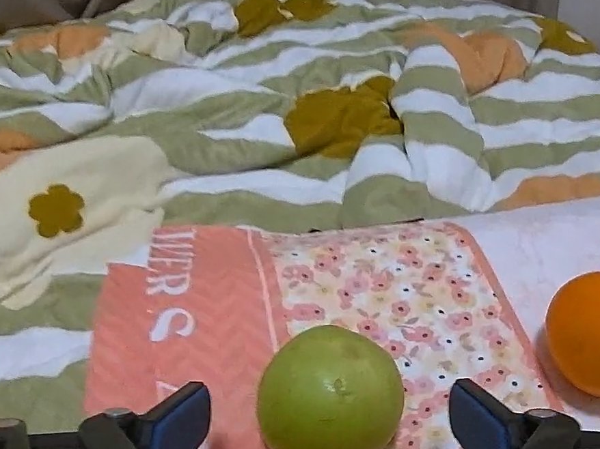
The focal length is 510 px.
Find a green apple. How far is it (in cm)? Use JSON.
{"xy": [331, 400], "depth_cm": 16.0}
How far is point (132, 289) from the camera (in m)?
0.233
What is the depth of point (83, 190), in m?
0.530
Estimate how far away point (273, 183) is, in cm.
58.4
